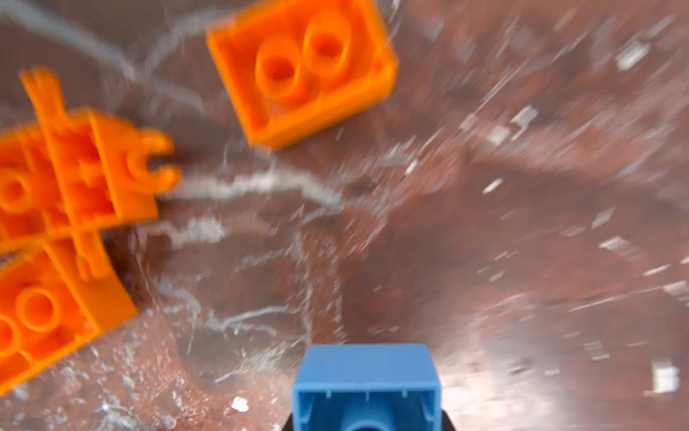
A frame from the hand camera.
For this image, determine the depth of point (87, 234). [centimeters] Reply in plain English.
The distance between the lens and point (87, 234) is 11.5 centimeters.

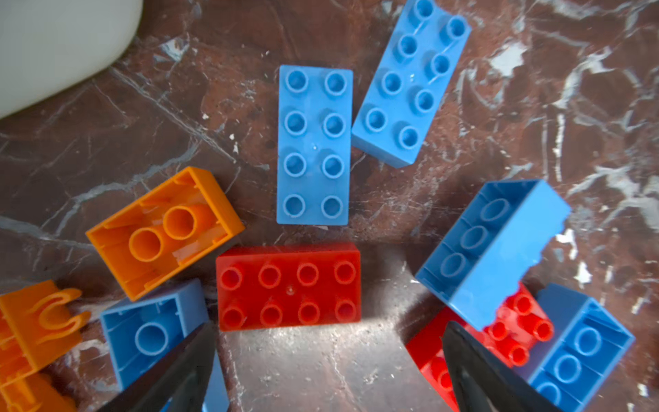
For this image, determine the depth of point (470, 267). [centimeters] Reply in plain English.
The distance between the lens and point (470, 267) is 10.4 centimeters.

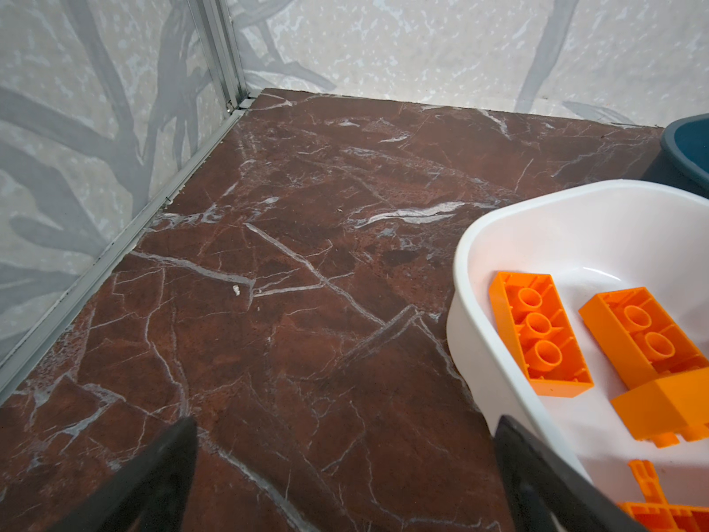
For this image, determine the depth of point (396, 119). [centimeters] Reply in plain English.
The distance between the lens and point (396, 119) is 34.7 centimeters.

